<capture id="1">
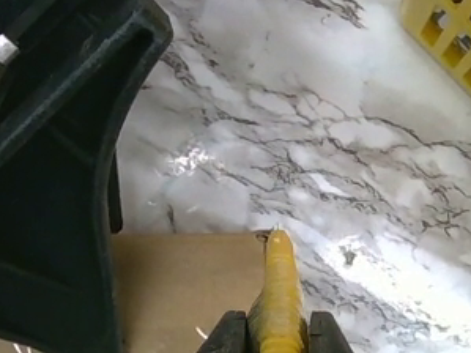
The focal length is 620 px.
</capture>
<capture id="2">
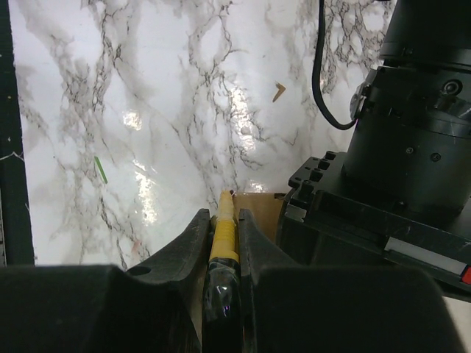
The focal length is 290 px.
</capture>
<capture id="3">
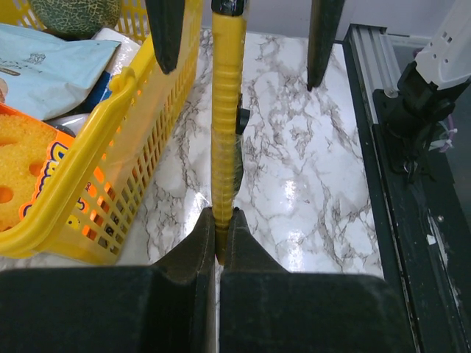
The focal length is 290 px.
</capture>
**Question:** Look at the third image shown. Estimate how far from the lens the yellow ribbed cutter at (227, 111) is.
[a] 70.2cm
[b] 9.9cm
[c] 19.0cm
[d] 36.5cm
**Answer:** b

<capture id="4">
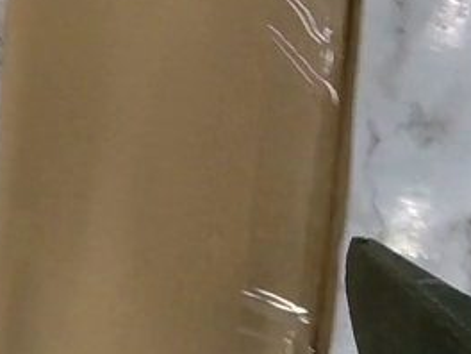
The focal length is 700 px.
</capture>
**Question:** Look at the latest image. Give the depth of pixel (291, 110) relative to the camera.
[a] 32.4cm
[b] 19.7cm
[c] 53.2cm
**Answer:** b

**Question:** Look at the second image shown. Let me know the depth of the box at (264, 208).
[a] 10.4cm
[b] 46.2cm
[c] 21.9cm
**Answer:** c

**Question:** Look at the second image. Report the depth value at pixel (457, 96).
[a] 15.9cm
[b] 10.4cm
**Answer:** b

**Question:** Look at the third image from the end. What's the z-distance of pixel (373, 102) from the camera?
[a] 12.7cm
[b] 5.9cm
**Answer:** a

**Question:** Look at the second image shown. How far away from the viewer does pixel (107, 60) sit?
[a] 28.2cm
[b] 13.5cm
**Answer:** a

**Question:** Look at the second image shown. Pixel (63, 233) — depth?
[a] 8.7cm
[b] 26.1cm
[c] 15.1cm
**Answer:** b

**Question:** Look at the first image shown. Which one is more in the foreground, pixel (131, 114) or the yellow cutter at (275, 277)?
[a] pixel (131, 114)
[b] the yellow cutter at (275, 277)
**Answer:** b

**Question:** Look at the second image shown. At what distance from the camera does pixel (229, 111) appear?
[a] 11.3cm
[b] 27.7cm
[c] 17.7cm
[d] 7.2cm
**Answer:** b

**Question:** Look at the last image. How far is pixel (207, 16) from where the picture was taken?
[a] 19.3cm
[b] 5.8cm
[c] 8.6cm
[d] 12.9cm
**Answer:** a

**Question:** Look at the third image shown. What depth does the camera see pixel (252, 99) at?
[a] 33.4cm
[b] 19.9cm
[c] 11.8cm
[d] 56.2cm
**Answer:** d

